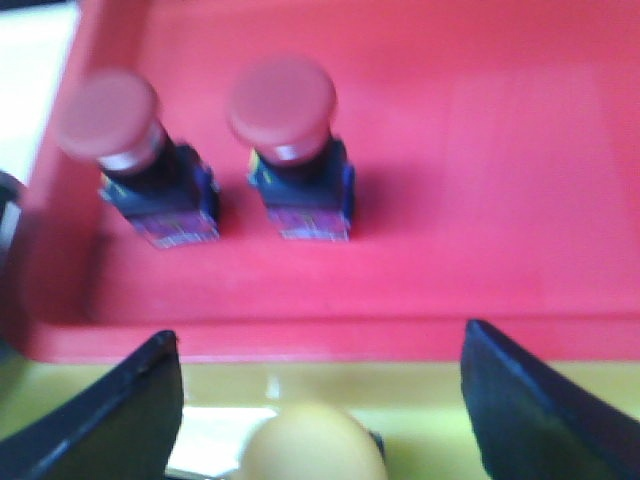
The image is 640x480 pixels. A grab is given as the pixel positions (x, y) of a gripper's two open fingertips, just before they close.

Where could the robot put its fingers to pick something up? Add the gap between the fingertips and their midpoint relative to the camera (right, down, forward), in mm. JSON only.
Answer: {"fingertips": [[220, 149], [371, 146]], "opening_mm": 61, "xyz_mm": [-9, -32, 196]}

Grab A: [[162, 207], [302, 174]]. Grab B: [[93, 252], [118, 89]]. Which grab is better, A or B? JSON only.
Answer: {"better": "B", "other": "finger_hits_object"}

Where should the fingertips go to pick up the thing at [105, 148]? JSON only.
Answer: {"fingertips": [[72, 202], [202, 119]]}

